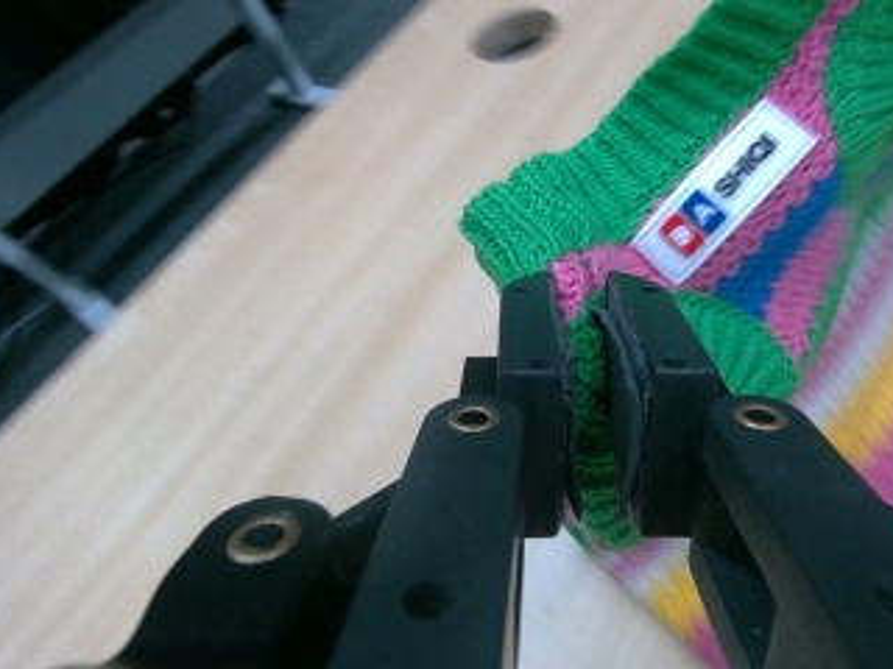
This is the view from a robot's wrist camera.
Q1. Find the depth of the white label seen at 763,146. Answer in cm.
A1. 13.0

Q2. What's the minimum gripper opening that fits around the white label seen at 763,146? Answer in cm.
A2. 1.4

